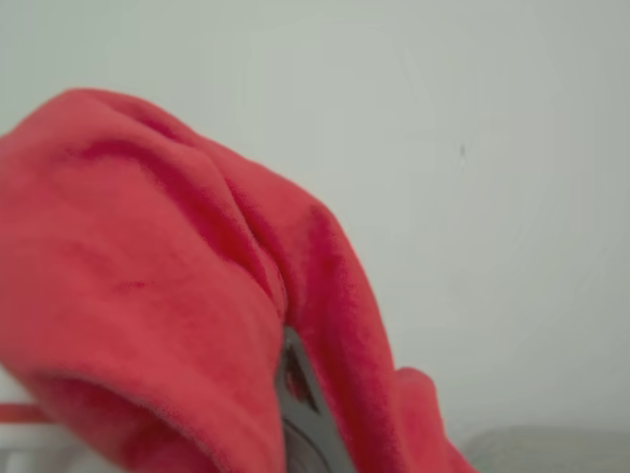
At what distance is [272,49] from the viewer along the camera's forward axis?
0.573 metres

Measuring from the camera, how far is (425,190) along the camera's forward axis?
57.6 centimetres

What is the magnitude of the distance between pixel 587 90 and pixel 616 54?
1.59 inches

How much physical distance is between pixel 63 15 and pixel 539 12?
0.549 meters

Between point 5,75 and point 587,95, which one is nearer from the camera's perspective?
point 587,95

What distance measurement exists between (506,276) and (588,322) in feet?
0.364

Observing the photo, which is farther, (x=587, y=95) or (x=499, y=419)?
(x=499, y=419)

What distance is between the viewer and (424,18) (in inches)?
21.60

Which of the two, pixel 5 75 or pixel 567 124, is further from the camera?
pixel 5 75

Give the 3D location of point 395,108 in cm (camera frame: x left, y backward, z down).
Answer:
(-8.8, -56.7, -14.2)

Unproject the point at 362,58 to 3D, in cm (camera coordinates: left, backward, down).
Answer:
(-4.9, -56.2, -19.6)

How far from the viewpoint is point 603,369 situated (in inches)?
22.99

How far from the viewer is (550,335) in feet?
1.923

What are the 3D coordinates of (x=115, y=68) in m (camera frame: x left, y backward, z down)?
(0.253, -0.599, -0.212)

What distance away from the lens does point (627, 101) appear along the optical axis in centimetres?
53.6

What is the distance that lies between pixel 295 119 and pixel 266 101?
4.1 cm

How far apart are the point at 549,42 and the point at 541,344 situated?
13.20 inches

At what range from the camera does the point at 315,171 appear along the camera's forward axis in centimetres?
58.8

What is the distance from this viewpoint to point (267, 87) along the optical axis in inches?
22.83

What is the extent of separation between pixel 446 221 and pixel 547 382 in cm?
24.4

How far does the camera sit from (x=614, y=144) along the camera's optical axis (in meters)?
0.544
